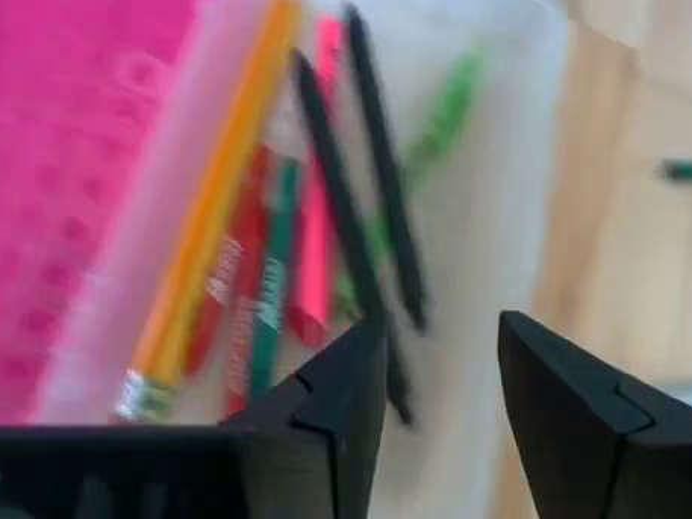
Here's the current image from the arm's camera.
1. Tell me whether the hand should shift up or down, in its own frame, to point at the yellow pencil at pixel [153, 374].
In the gripper's frame, the vertical direction toward the yellow pencil at pixel [153, 374] is down.
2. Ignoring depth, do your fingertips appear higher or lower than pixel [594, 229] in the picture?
The fingertips are lower in the picture.
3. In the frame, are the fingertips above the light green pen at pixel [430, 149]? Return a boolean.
False.
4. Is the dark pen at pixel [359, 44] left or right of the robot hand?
Looks like left.
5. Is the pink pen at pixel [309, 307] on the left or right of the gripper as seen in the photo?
Left, that's it.
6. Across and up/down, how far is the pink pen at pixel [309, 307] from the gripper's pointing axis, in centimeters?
To line the gripper up with the pink pen at pixel [309, 307] in its own frame, it should move 4.3 cm left and 2.2 cm down.
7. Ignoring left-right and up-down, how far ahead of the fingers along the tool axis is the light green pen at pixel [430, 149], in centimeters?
Roughly 11.1 cm.
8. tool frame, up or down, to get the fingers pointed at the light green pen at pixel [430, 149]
For pointing at the light green pen at pixel [430, 149], the required vertical shift in the gripper frame is up.
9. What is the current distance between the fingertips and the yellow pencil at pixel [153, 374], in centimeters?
Around 11.0 cm to the yellow pencil at pixel [153, 374].
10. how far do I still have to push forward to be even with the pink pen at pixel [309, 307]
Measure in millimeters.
Roughly 59 mm.
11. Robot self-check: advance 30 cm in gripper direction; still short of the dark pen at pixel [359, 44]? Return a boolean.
False
